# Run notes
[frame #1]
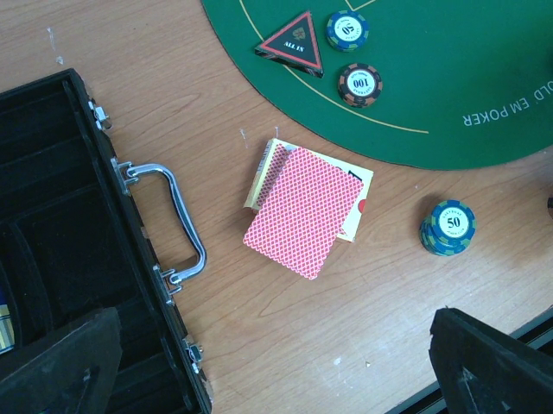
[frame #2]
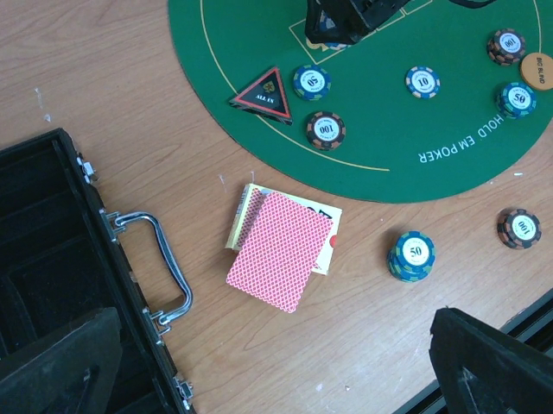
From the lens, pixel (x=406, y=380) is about 32 cm away.
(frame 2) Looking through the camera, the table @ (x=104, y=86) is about 35 cm away.
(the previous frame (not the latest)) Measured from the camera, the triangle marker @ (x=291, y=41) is 31 cm away.
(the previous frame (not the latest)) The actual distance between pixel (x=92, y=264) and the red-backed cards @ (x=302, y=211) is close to 18 cm.
